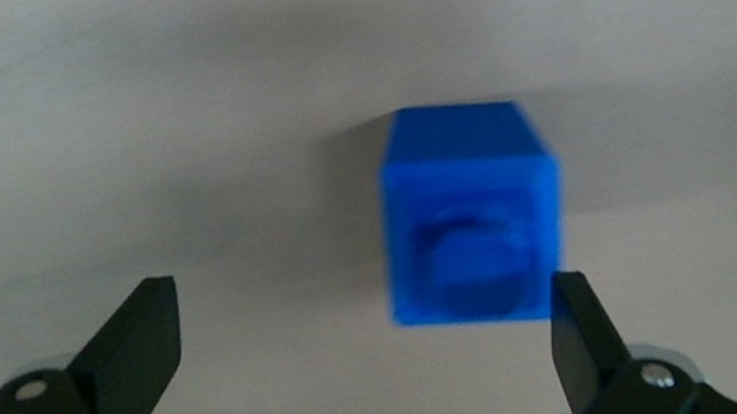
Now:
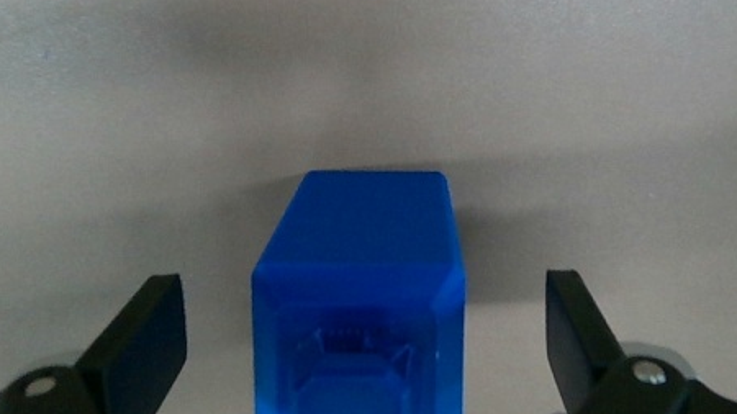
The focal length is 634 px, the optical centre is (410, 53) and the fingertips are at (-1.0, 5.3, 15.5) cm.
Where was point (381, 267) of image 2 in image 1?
[489, 161]
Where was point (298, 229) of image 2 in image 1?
[406, 145]
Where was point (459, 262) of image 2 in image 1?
[550, 156]
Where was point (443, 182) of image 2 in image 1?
[520, 107]
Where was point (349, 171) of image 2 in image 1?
[433, 106]
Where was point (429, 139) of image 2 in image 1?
[499, 78]
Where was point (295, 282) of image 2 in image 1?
[419, 179]
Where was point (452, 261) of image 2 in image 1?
[544, 154]
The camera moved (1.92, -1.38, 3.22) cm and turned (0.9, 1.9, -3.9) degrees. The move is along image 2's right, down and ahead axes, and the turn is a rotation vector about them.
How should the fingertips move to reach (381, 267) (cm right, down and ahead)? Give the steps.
In image 1: (489, 161)
Lens distortion: small
With the camera's turn undone = (489, 161) rotated by (-0.9, -1.9, 3.9) degrees = (460, 175)
Parallax in y = 175 - 267 = -92 px
Pixels from centre = 175 - 53 = 122 px
Depth = (focal length * move down - pixels from centre * move ahead) / parallax = (634 * (-1.38) - 122 * 3.22) / (-92) = (-874.92 - 392.84) / (-92) = -1267.76 / (-92) = 13.8 cm
Right of the camera = (x - centre x) * depth / focal length = (381 - 410) * 13.8 / 634 = -0.6 cm
Down from the camera = (y - centre y) * depth / focal length = (267 - 53) * 13.8 / 634 = 4.7 cm
From the fingertips = (right, down, depth) - fingertips = (-0.6, 4.7, 13.8) - (-1.0, 5.3, 15.5) = (0.4, -0.6, -1.7) cm
Is that point where the fingertips would close? yes
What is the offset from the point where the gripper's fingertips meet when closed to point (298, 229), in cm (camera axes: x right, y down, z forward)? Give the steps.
In image 1: (406, 145)
Lens distortion: small
With the camera's turn undone = (406, 145) rotated by (-0.9, -1.9, 3.9) degrees = (378, 154)
Parallax in x = 378 - 298 = 80 px
Pixels from centre = 378 - 410 = -32 px
Depth = (focal length * move right - pixels from centre * move ahead) / parallax = (634 * 1.92 - (-32) * 3.22) / 80 = (1217.28 - (-103.04)) / 80 = 1320.32 / 80 = 16.5 cm
Right of the camera = (x - centre x) * depth / focal length = (298 - 410) * 16.5 / 634 = -2.9 cm
Down from the camera = (y - centre y) * depth / focal length = (229 - 53) * 16.5 / 634 = 4.6 cm
From the fingertips = (right, down, depth) - fingertips = (-2.9, 4.6, 16.5) - (-1.0, 5.3, 15.5) = (-1.9, -0.7, 1.0) cm
Is that point where the fingertips would close? maybe
